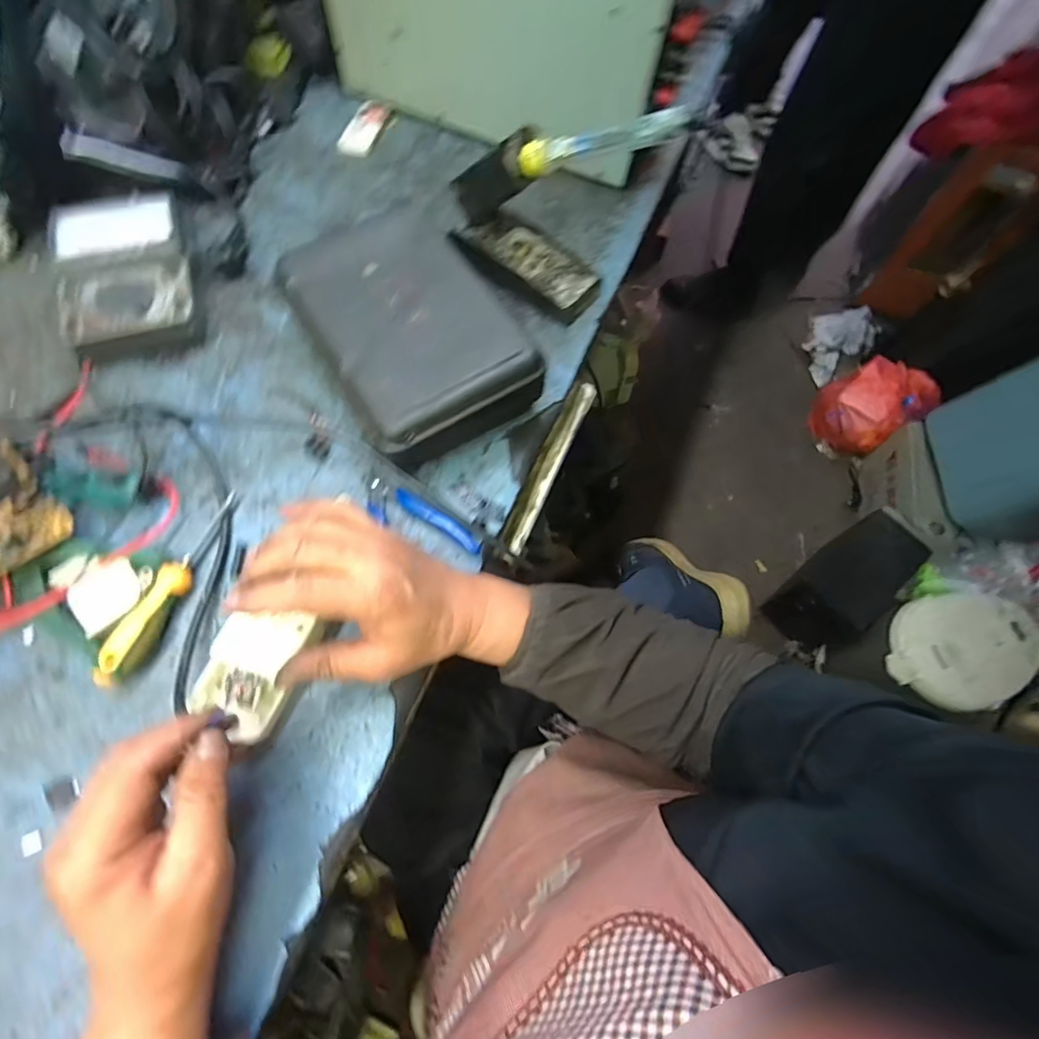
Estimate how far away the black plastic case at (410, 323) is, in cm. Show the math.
Endpoints: (352, 225), (476, 437)
Physical size ≈ 22.7 cm
Size in pixels = √((476 − 352)² + (437 − 225)²) = 246 px
Focal length ≈ 510 px
Depth = focal length × physical size ÷ size in pixels = 510 × 22.7 ÷ 246 = 47.1 cm
